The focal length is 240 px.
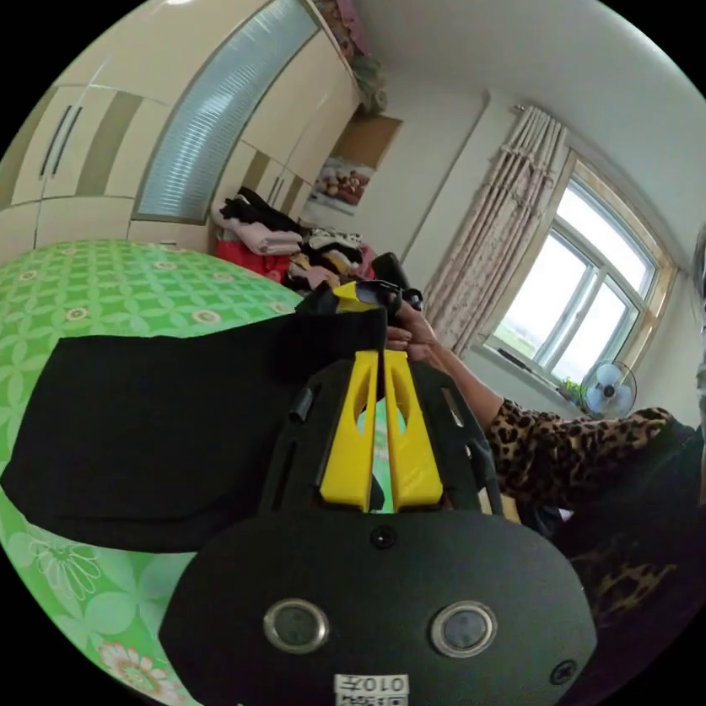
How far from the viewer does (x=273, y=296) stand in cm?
73.2

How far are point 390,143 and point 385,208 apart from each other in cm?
71.0

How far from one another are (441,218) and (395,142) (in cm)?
94.6

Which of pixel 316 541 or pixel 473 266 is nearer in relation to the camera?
pixel 316 541

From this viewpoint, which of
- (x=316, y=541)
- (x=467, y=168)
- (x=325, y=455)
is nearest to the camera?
(x=316, y=541)

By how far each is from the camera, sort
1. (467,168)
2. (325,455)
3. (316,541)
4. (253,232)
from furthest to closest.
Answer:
(467,168) → (253,232) → (325,455) → (316,541)

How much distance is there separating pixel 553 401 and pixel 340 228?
284.5 centimetres

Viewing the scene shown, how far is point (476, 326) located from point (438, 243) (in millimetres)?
784

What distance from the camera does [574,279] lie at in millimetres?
1732

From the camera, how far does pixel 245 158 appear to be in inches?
42.35

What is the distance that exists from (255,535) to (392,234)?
2303 mm

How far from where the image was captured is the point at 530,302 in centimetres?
199.0

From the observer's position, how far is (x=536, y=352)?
2.123m

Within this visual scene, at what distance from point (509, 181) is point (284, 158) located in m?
1.744

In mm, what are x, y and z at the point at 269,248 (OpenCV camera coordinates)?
(-484, -593, 1238)

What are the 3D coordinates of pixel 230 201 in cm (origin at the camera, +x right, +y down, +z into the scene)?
(-71.4, -85.9, 109.2)

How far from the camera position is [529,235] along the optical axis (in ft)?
4.796

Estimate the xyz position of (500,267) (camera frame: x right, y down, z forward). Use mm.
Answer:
(1178, -696, 1600)

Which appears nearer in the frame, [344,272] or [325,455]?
[325,455]

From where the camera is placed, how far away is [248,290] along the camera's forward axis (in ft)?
2.220

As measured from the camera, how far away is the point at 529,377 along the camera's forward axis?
193.8 cm

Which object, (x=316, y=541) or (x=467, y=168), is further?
(x=467, y=168)

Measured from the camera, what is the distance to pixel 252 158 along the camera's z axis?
3.667ft
